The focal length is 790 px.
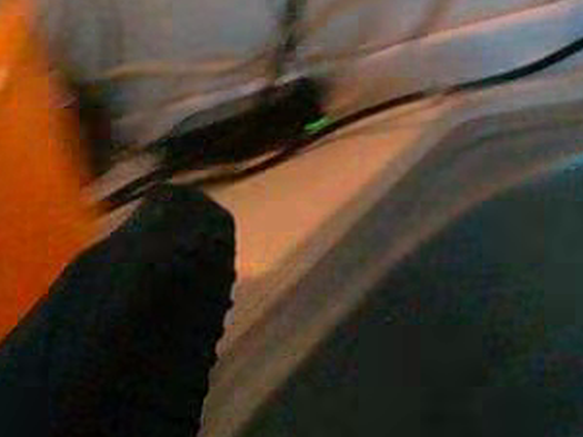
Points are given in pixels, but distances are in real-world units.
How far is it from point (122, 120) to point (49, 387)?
0.682 m

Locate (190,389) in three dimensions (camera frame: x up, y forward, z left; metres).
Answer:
(-0.018, 0.087, 0.010)

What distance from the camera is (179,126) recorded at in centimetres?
61.6

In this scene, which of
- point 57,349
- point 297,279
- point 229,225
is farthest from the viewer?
point 297,279

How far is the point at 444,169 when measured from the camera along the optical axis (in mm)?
383

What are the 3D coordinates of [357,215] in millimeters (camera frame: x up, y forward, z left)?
(2, 388, -34)

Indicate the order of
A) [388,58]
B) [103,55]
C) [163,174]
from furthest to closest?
[103,55], [163,174], [388,58]

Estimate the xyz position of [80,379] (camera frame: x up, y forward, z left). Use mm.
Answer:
(-13, 69, 17)

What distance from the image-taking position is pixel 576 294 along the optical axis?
344 millimetres

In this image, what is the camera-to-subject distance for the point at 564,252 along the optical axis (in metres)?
0.340

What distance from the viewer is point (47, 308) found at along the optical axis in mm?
78

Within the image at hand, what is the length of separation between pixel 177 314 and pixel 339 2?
0.460 m

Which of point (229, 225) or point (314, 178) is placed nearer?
point (229, 225)

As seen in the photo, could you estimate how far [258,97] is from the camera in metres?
0.569

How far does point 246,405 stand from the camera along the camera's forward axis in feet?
0.945

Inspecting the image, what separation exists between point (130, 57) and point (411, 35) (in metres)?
0.285

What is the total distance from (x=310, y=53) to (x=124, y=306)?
1.597ft

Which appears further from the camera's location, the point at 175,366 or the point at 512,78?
the point at 512,78

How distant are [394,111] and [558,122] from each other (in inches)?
5.67

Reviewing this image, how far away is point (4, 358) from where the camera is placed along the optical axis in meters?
0.072

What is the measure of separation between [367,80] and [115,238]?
0.454 meters

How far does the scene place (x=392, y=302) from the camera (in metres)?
0.328

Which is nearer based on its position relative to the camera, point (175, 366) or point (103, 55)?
point (175, 366)
